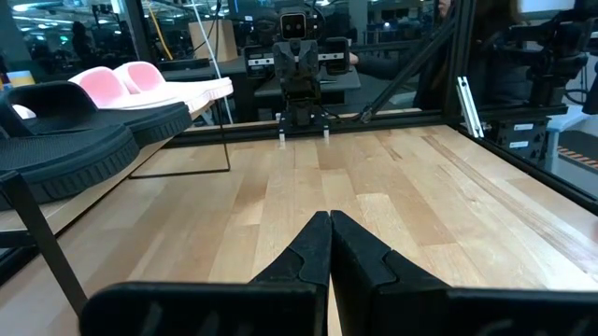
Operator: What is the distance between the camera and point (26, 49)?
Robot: Approximately 243.9 centimetres
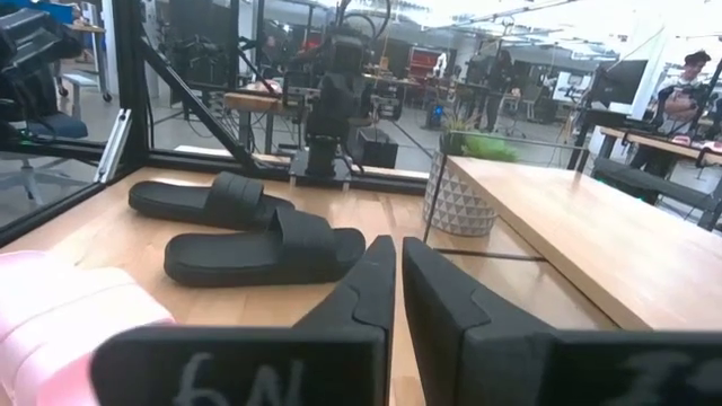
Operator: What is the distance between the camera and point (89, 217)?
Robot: Approximately 49.4 centimetres
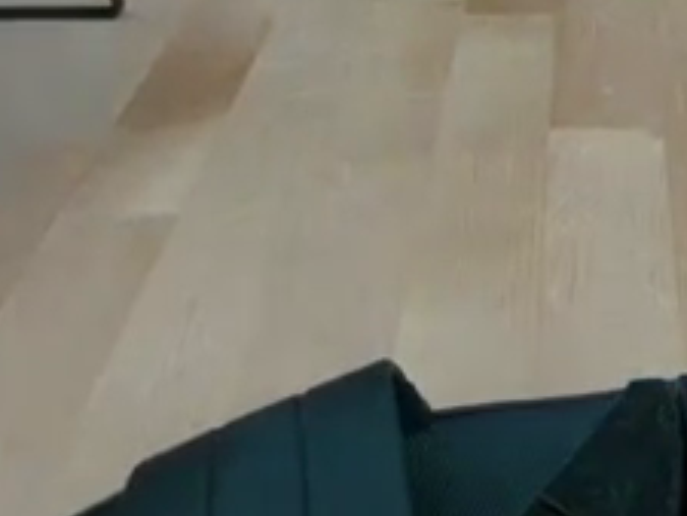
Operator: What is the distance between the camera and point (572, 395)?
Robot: Approximately 27.6 centimetres
